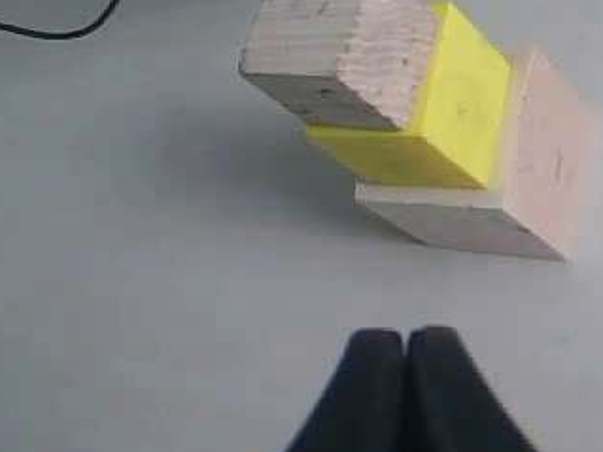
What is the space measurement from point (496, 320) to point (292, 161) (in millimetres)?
176

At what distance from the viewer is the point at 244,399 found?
54.1 centimetres

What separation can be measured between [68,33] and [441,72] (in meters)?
0.478

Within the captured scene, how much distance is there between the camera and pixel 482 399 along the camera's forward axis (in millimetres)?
97

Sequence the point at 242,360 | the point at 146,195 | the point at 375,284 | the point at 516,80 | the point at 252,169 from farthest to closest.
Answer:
the point at 146,195, the point at 252,169, the point at 242,360, the point at 375,284, the point at 516,80

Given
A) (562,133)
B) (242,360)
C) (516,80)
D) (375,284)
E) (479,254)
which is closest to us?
(516,80)

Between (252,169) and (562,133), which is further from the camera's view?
(252,169)

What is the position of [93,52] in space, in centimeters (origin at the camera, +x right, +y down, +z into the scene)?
(-16.0, -13.5, 73.2)

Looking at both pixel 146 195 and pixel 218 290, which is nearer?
pixel 218 290

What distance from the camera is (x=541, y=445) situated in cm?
43.2

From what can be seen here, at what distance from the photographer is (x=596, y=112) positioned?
0.465 m

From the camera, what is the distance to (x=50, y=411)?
630mm

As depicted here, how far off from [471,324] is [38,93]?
1.430 feet

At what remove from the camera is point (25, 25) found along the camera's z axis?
80.0 cm

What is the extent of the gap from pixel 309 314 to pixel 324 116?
19.1cm

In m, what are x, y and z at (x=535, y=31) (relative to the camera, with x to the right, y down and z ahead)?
(0.130, -0.108, 0.503)

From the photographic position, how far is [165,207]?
63.0 centimetres

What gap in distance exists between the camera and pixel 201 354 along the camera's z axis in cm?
57.0

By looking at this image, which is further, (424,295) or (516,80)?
(424,295)

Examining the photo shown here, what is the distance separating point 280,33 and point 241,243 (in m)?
0.253

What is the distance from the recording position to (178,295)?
23.49 inches

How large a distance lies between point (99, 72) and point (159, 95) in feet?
0.247

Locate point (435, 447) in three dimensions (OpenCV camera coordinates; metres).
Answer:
(0.013, 0.021, 0.089)
